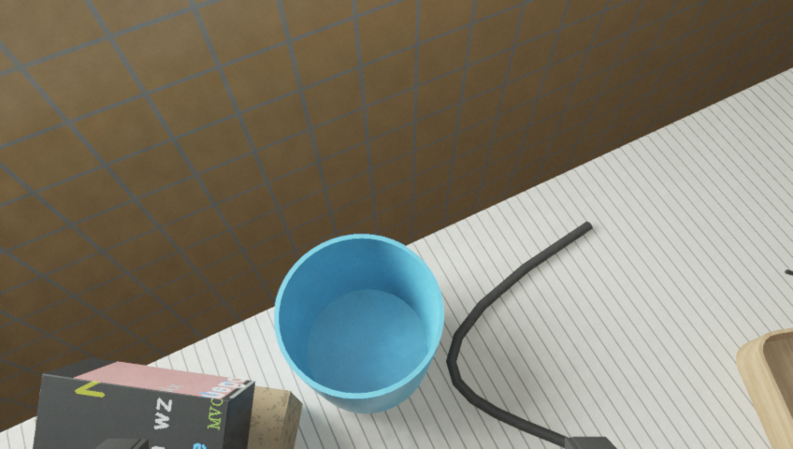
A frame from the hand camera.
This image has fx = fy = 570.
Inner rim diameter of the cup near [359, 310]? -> 8.1 cm
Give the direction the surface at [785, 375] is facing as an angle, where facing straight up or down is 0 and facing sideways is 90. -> 0°
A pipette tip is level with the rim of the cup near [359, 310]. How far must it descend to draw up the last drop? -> 7.0 cm
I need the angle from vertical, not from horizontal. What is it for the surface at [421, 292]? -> 3°
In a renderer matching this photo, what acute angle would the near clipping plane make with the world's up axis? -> 63°
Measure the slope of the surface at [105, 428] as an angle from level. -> 25°
